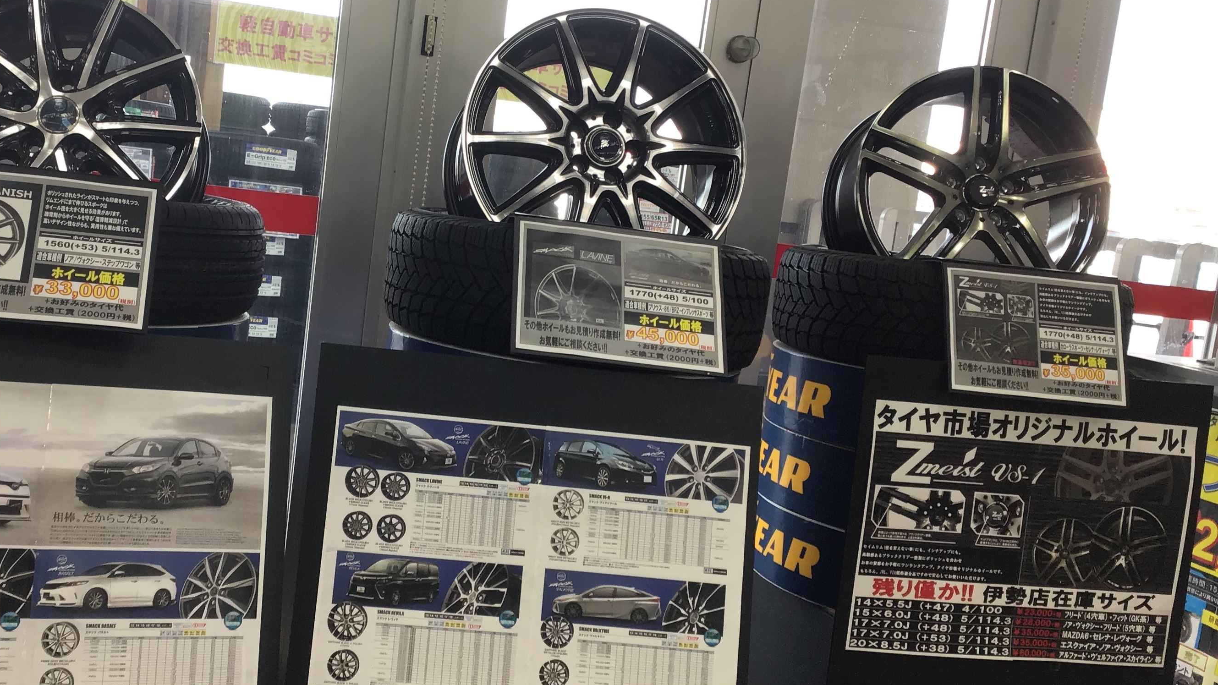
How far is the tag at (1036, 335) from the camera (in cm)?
221.2
